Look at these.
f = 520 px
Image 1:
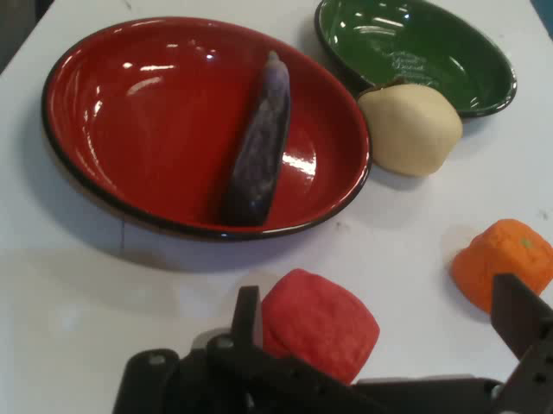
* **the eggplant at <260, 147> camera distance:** 14.8 inches.
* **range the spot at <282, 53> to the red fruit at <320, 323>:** 11.4 inches.
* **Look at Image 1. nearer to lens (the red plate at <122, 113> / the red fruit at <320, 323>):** The red fruit.
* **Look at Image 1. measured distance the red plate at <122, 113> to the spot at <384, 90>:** 8.5 inches.
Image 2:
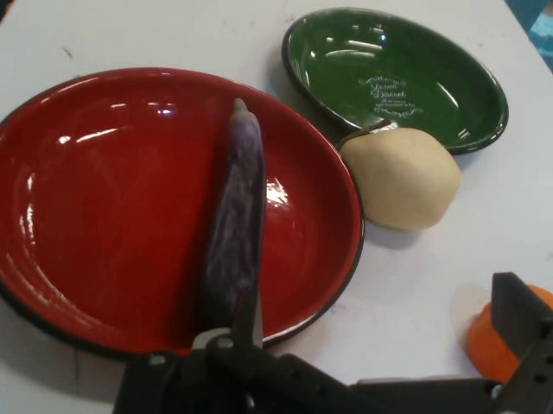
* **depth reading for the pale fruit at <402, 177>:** 14.2 inches.
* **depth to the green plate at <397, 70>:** 21.7 inches.
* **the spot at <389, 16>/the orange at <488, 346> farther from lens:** The spot at <389, 16>.
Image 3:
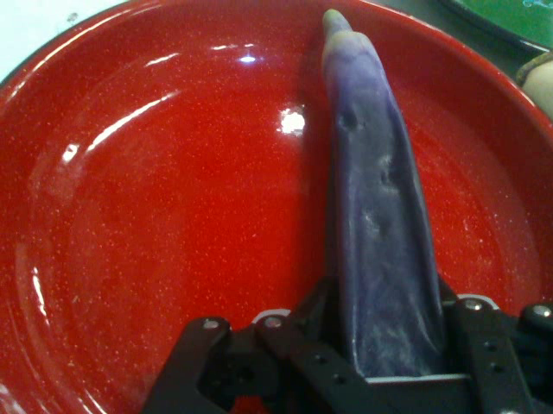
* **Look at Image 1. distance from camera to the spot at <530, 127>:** 22.0 inches.
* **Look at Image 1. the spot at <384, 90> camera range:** 17.5 inches.
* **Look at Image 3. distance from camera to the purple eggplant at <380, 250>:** 6.3 inches.
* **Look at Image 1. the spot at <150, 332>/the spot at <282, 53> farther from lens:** The spot at <282, 53>.
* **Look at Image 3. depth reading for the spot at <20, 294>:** 7.1 inches.
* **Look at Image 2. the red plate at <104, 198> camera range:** 14.0 inches.
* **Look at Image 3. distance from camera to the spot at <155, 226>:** 8.4 inches.
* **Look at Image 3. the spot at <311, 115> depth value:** 10.0 inches.
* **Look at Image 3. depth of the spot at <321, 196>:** 9.1 inches.
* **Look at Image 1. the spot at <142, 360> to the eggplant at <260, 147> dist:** 10.6 inches.
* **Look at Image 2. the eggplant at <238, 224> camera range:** 12.7 inches.
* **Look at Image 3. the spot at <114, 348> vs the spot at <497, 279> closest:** The spot at <114, 348>.
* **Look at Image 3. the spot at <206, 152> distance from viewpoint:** 9.2 inches.
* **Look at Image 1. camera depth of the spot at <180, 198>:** 14.6 inches.
